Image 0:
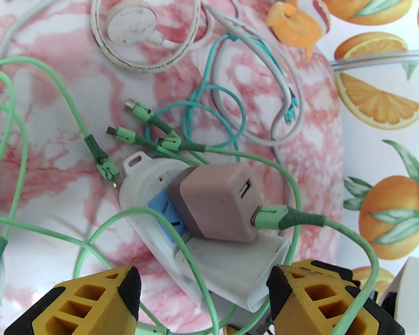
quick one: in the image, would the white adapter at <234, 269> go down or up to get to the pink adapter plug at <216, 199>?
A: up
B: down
A
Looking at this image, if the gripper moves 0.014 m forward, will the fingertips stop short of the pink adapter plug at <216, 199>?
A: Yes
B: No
A
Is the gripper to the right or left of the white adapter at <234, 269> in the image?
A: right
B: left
B
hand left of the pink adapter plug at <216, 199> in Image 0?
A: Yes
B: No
A
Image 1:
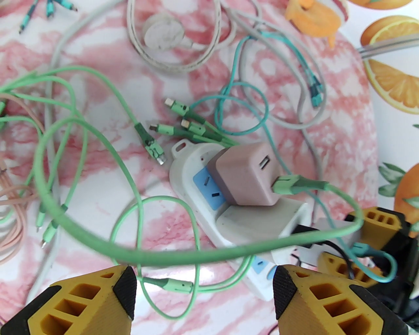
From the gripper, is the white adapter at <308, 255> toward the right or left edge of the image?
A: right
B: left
A
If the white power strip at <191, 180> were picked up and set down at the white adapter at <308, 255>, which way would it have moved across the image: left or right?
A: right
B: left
A
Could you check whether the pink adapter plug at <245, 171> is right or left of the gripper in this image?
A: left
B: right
B
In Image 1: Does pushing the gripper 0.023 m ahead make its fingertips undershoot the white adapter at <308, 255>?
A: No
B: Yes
B
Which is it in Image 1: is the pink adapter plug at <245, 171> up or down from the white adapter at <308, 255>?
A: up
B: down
A
